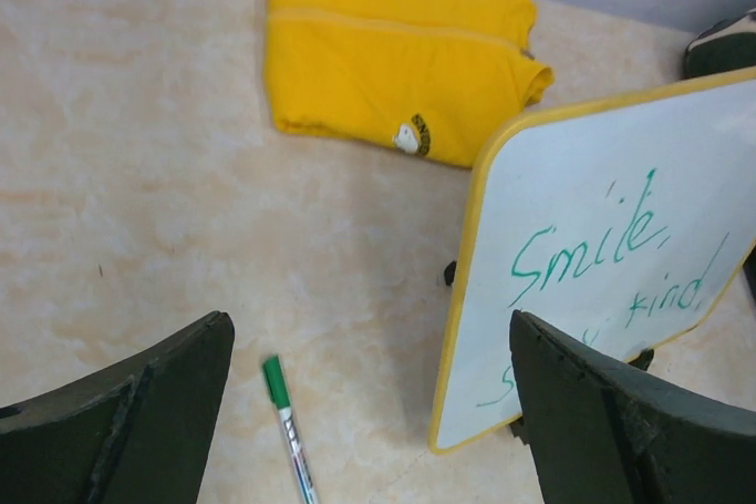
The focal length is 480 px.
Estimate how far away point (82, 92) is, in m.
0.413
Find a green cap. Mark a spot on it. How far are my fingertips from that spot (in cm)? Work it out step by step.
Where the fingertips would meet: at (369, 324), depth ≈ 14.9 cm
Green cap: at (272, 364), depth ≈ 38.3 cm
Forward = object depth - fingertip depth = 38.3 - 14.9 = 23.4 cm
Right of the fingertips ≈ -7.8 cm
Down from the fingertips ≈ 6.3 cm
Total distance = √(forward² + right² + down²) = √(23.4² + (-7.8)² + 6.3²) = 25.5 cm
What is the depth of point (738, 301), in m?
0.568
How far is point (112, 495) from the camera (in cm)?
8.1
